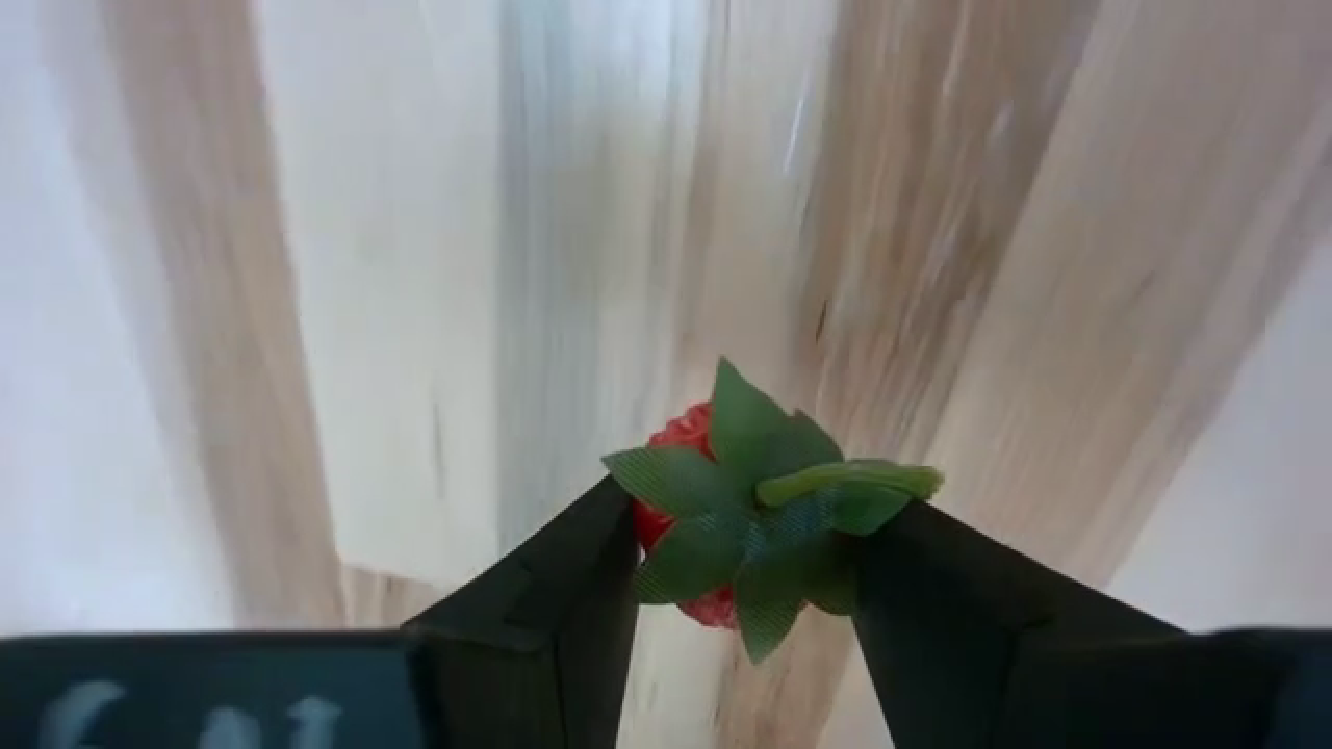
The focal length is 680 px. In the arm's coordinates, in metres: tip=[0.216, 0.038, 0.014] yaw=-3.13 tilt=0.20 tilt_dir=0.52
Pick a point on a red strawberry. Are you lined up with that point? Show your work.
Red strawberry: at (710, 610)
Going straight down, the gripper lands at: (735, 499)
Offset right in the picture ≈ -0.001 m
Offset up in the picture ≈ -0.005 m
Picture right, in the arm's axes = (cos(yaw), sin(yaw)) = (cos(-3.13), sin(-3.13)) = (-1.000, -0.012)
Picture up, in the arm's axes = (-sin(yaw), cos(yaw)) = (0.012, -1.000)
Move = offset right × picture right + offset up × picture up = -0.001 × (-1.000, -0.012) + (-0.005) × (0.012, -1.000) = (0.001, 0.005) m
New position = tip + move = (0.216, 0.038) + (0.001, 0.005) = (0.217, 0.043) m
Distance to move = √(0.001² + 0.005²) = 0.005 m
Lined up (within 0.02 m)? 0.005 < 0.02, so yes
